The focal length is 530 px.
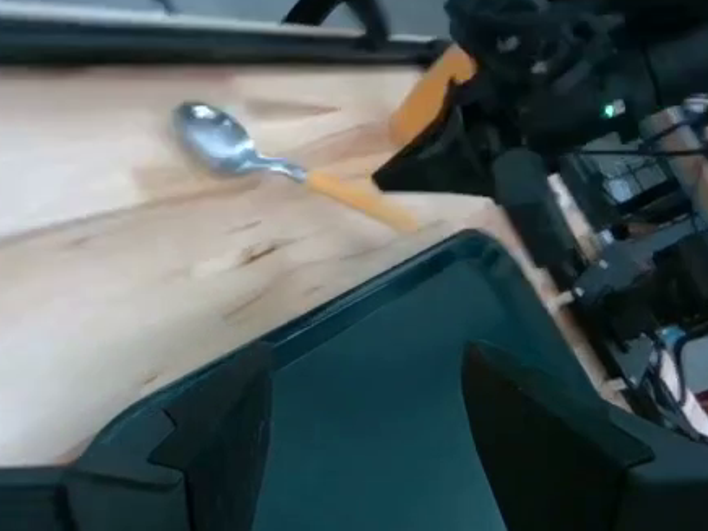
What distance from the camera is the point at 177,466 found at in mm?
57

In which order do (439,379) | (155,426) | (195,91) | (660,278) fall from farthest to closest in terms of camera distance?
1. (660,278)
2. (439,379)
3. (195,91)
4. (155,426)

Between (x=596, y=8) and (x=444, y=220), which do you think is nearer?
(x=596, y=8)

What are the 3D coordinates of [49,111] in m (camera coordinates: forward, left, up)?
(0.277, 0.167, 0.085)

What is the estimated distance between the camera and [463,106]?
0.996 feet

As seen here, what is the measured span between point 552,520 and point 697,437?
60.7 cm

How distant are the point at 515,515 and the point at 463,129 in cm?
24.4

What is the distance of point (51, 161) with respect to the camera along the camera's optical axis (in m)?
0.265

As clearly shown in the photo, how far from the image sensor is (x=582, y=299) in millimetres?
571

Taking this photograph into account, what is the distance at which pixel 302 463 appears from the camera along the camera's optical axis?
11.24 inches

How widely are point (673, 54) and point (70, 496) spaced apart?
0.293 m

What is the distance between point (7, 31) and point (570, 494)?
0.325 metres

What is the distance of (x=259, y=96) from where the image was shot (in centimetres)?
40.1

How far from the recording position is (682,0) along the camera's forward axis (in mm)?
235

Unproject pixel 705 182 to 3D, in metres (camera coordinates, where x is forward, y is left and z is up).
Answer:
(1.599, -1.022, 0.241)

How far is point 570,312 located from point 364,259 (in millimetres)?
292

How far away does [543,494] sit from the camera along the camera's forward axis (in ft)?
0.253

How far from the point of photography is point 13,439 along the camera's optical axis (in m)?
0.202

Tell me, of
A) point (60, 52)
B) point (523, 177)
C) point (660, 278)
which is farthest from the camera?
point (660, 278)

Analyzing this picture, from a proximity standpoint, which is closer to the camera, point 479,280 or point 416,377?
point 416,377

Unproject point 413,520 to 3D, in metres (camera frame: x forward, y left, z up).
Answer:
(0.319, -0.035, -0.155)

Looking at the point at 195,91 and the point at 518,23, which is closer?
the point at 518,23

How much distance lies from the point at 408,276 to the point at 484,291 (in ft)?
0.376
